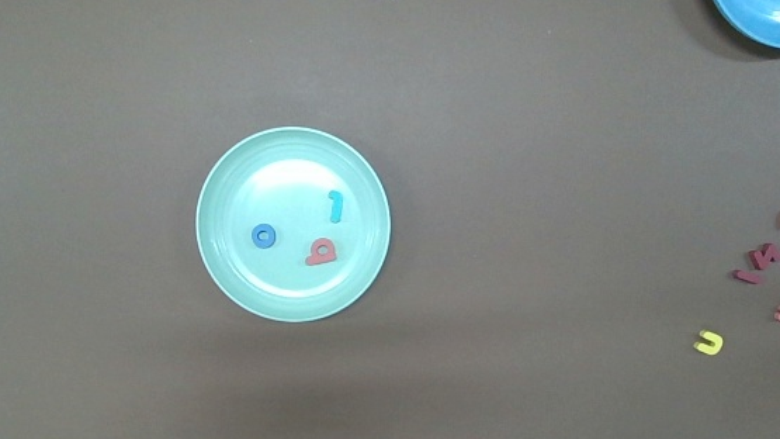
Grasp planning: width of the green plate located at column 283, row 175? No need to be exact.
~0.20 m
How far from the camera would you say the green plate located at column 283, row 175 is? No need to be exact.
~0.57 m
